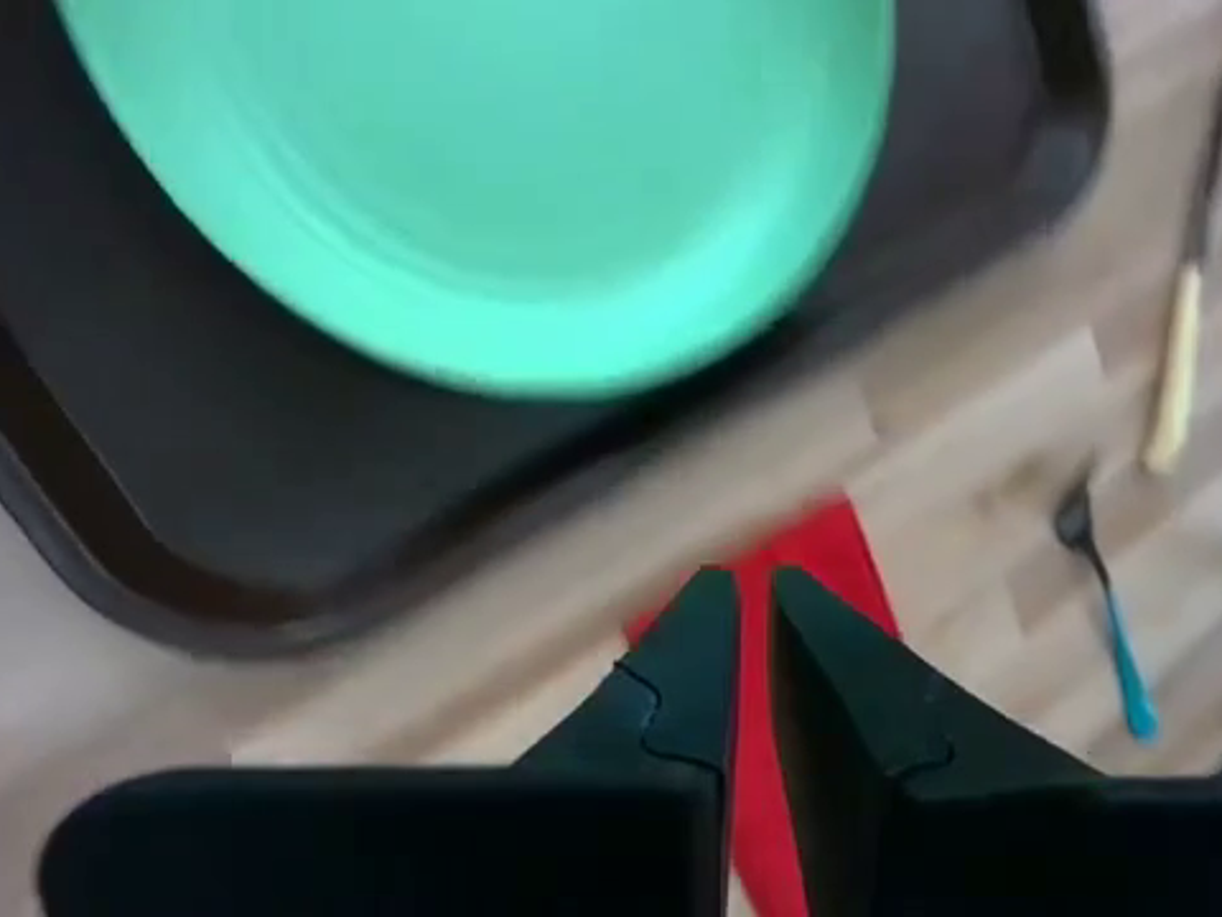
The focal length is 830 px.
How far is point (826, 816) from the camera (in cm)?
7.5
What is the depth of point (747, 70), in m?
0.31
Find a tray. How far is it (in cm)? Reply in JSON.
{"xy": [253, 485], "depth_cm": 26.4}
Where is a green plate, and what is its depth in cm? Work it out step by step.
Position in the image: (530, 187)
Edges: (174, 198), (856, 198)
Span in the image = 856 - 174 = 682 px
Physical span ≈ 21.6 cm
Distance = focal length × physical span / span in the image = 830 × 21.6 / 682 = 26.3 cm
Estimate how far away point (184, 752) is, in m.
0.27
